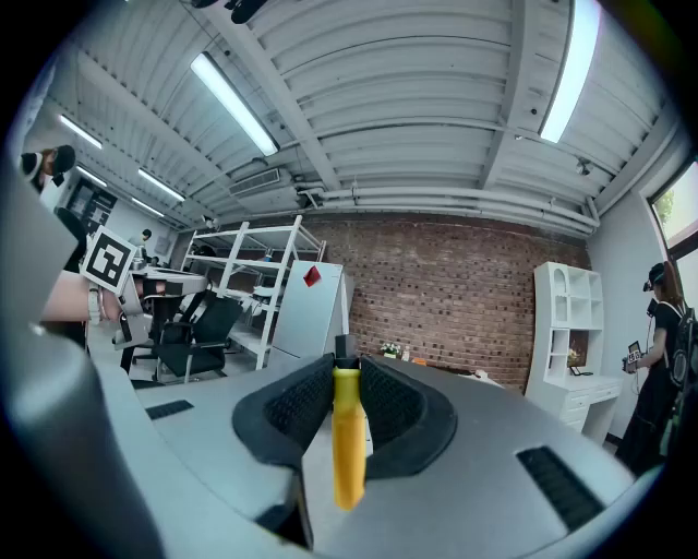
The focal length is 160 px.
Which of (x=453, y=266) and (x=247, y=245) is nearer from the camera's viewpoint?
(x=453, y=266)

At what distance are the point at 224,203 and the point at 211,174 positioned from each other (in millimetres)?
1275

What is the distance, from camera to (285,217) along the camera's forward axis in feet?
8.953

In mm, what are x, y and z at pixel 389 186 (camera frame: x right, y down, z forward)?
(567, -1241, 2075)

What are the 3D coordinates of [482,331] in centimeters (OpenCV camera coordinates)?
(136.9, 56.4, 136.9)

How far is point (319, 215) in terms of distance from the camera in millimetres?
2483

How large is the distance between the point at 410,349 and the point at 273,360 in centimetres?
135.0

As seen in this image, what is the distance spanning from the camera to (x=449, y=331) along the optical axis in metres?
1.486

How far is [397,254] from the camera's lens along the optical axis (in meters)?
1.897

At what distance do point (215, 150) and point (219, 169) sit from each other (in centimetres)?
48.4

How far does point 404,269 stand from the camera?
182.5cm

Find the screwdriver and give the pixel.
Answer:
(348, 448)

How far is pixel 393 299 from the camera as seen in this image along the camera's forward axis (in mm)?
1772

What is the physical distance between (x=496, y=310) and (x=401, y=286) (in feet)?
3.519

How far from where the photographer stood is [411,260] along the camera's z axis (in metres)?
1.824

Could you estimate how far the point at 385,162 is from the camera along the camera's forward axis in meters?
1.715

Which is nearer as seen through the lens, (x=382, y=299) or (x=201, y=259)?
(x=382, y=299)

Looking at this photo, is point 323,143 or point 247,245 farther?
point 247,245
